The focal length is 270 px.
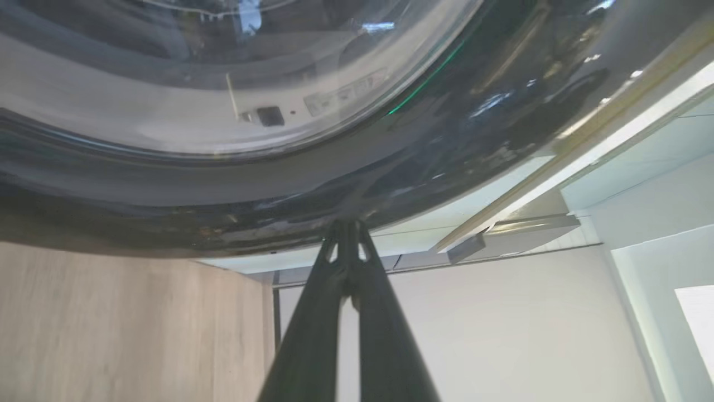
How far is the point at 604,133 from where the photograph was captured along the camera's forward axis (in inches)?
13.13

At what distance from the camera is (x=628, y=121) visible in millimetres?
303

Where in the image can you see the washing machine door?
(391,185)

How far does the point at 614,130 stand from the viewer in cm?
31.9
